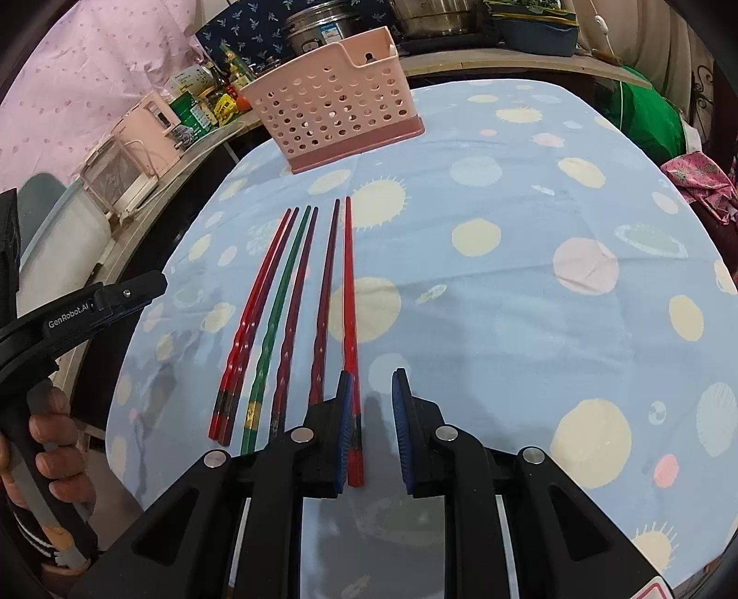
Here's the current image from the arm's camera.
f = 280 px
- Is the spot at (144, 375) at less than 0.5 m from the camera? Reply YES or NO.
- YES
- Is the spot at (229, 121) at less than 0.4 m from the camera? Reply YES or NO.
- NO
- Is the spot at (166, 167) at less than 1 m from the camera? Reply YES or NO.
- YES
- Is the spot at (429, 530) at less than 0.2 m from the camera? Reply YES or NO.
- YES
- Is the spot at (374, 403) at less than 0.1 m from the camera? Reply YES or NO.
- NO
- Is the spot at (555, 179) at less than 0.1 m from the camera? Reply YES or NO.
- NO
